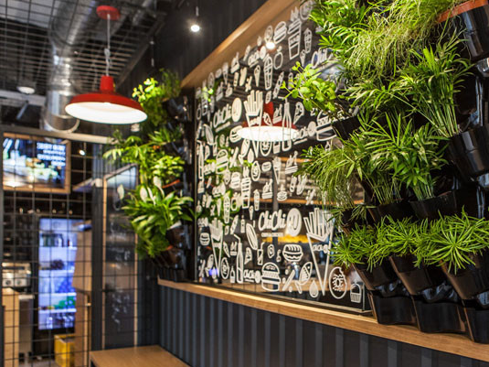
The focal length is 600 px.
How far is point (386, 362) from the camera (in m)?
1.786
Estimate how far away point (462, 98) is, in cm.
150.6
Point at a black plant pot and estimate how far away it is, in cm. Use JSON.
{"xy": [485, 279], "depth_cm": 138.5}
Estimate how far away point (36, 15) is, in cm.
389.0
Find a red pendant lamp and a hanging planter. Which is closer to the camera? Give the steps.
Red pendant lamp: pixel (107, 92), depth ≈ 276.3 cm
Hanging planter: pixel (483, 156), depth ≈ 138.0 cm
Depths: 138.0 < 276.3
Closer to the camera: hanging planter
